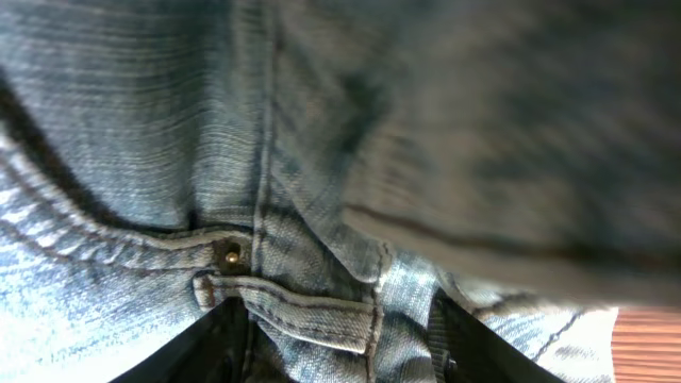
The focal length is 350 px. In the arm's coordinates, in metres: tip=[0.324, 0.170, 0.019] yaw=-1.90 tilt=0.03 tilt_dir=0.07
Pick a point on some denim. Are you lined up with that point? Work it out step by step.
Denim: at (301, 131)
Spot straight below the gripper: (337, 305)
Offset right in the picture ~ -0.011 m
Offset up in the picture ~ 0.047 m
Picture right, in the arm's axes = (cos(yaw), sin(yaw)) = (cos(-1.90), sin(-1.90)) = (-0.323, -0.946)
Picture up, in the arm's axes = (-sin(yaw), cos(yaw)) = (0.946, -0.323)
Move = offset right * picture right + offset up * picture up = -0.011 * (-0.323, -0.946) + 0.047 * (0.946, -0.323) = (0.048, -0.005) m
Target = tip + move = (0.324, 0.170) + (0.048, -0.005) = (0.372, 0.165) m
Length of the move = sqrt(0.048**2 + (-0.005)**2) = 0.048 m
Lined up (within 0.02 m)? 0.048 >= 0.02, so no
